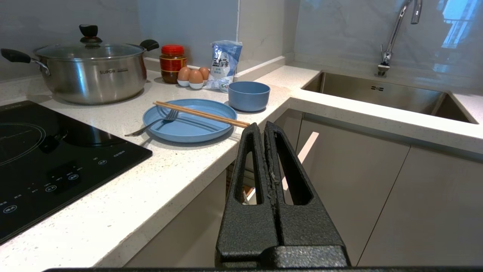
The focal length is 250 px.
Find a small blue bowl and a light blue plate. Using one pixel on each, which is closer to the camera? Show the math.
Small blue bowl: pixel (249, 95), depth: about 61.5 cm
Light blue plate: pixel (188, 124), depth: about 55.3 cm
Compare the depths: 55.3 < 61.5
Closer: light blue plate
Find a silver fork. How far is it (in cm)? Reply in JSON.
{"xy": [153, 124], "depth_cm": 49.9}
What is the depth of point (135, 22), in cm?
90.1
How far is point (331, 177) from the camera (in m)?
0.850
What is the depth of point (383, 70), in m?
1.080
